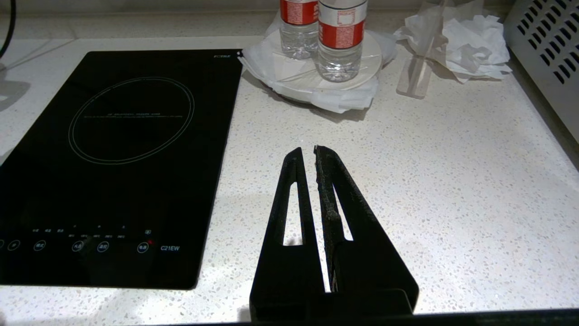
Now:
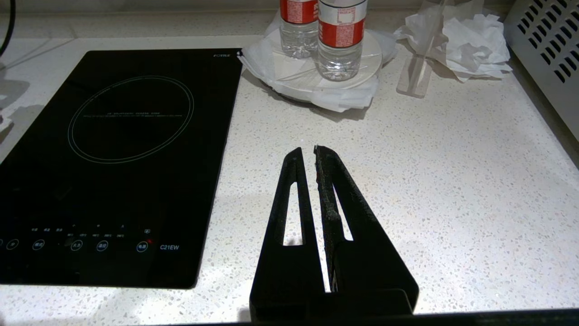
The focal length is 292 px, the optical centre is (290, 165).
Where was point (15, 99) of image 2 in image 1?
[16, 100]
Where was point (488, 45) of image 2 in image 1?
[488, 46]
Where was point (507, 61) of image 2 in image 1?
[507, 62]
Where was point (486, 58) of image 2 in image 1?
[485, 59]
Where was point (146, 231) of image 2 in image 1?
[147, 231]
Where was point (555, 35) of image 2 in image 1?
[555, 36]
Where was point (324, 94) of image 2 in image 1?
[324, 95]
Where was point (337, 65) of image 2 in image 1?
[337, 66]
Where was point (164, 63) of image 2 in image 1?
[164, 64]
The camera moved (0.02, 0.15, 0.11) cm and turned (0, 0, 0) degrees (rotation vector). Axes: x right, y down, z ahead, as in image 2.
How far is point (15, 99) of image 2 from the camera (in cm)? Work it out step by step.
Same point in image 1: (16, 100)
Lens distortion: small
Corrected for the turn = (16, 100) rotated by (0, 0, 0) degrees = (16, 100)
Disparity in x = 16 − 15 = 1 px, too small to triangulate
Depth by eye ≈ 48.6 cm
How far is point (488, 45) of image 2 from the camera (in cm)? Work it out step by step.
Same point in image 1: (488, 46)
Lens distortion: small
Corrected for the turn = (488, 46) rotated by (0, 0, 0) degrees = (488, 46)
Disparity in y = 46 − 45 = 1 px, too small to triangulate
Depth by eye ≈ 46.4 cm
